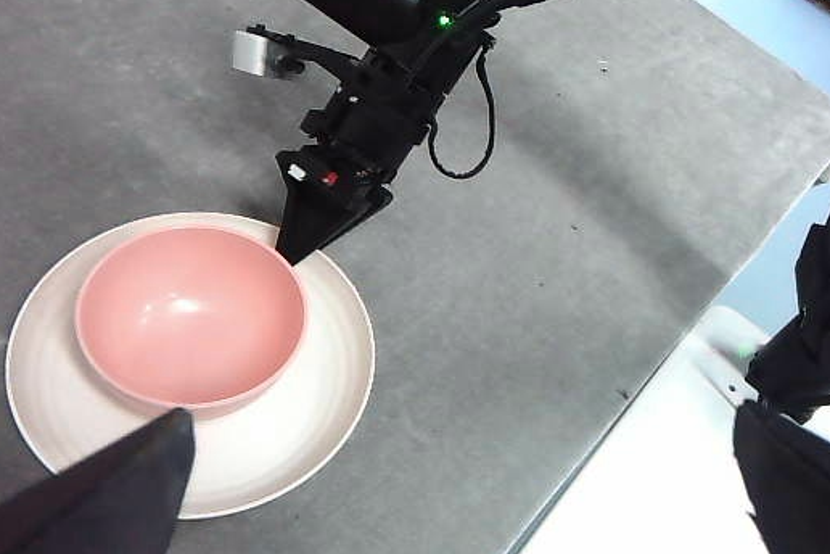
If the image is split into two equal columns numbered 0 and 1 from the left, which holds the bowl seen at (189, 311), column 0 or column 1?
column 0
Between the white plate seen at (256, 450) and the image centre, which has the larger pixel x-coordinate, the centre or the object?
the centre
